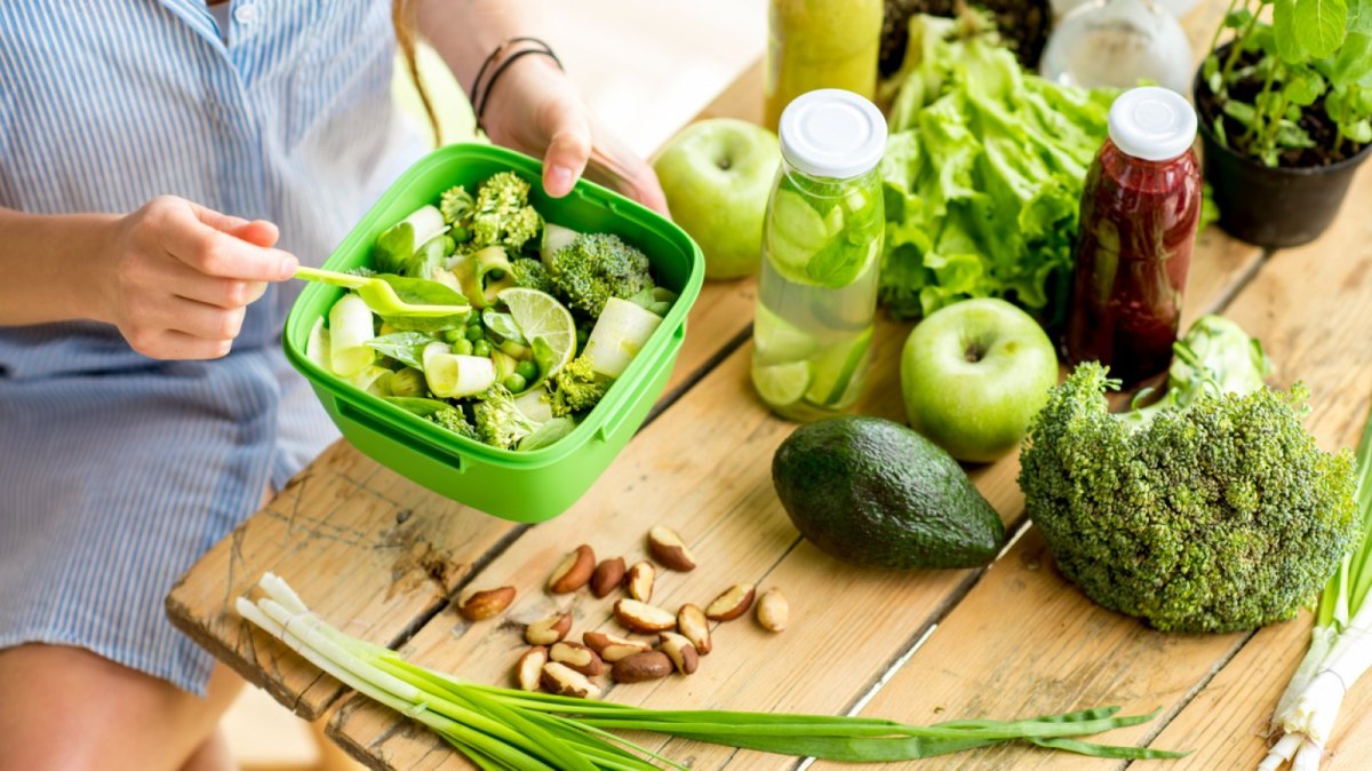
Q1. The green plastic lunch box is it farther from camera than the spot at pixel (100, 440)?
A1. Nope

Q2. How far is the green plastic lunch box at (468, 456) away from the spot at pixel (1158, 593) in centimeters?
A2. 32.1

Q3. please estimate depth for the broccoli floret at (1189, 503)
[centimeters]
A3. 91.2

Q4. How far is the glass bottle with clear drink at (821, 256) from where the picture was taken in centimeters?
A4. 95.9

Q5. Tell me the distance between the camera and the spot at pixel (467, 168). [centimeters]
A5. 101.4

Q6. What's the camera's distance to the green onion at (595, 724) in centimeters?
A6. 92.1

Q7. Is the spot at pixel (558, 297) more than 130 cm from where the picture was taken?
A7. Nope

